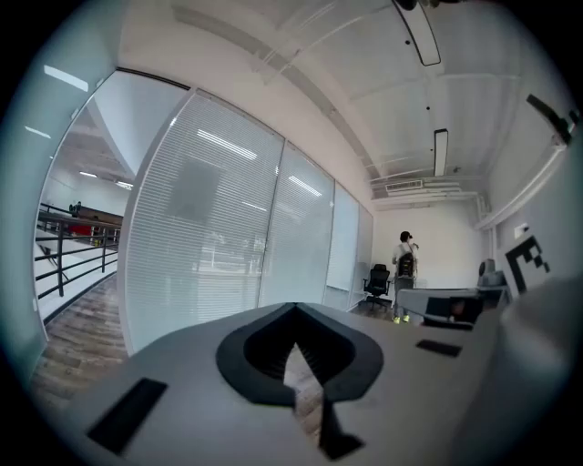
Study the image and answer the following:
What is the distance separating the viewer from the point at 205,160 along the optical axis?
98.3 centimetres

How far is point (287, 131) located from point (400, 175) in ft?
12.27

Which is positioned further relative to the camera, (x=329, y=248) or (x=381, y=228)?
(x=381, y=228)

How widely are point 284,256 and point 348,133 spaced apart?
313.8 cm

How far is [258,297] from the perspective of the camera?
1316 mm

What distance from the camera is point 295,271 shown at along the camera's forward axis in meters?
1.68

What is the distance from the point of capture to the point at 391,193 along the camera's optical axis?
3481mm

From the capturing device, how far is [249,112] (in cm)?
120.4

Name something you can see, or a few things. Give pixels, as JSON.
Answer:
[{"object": "person", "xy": [404, 258]}]

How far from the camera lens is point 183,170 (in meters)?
0.87

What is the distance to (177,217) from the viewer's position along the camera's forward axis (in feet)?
2.81

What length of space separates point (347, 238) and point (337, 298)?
1219 millimetres

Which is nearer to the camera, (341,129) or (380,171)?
(341,129)

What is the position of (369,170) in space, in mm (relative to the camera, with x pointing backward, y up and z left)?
(-3742, 1975, -2385)

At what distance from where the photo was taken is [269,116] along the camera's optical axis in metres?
1.39

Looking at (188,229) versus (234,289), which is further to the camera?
(234,289)

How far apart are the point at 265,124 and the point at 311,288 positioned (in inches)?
88.58

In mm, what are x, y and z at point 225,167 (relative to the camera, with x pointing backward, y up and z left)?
(-1107, 601, 613)
